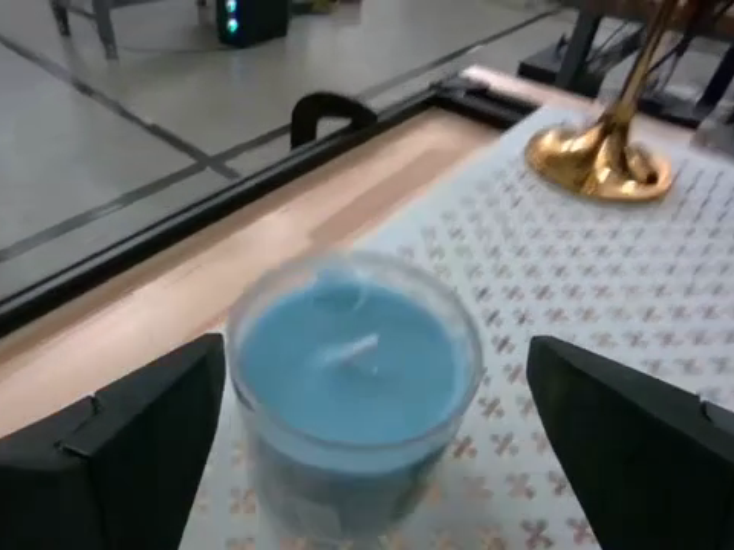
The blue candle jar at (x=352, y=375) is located 1.1 cm from the end effector's fingertips.
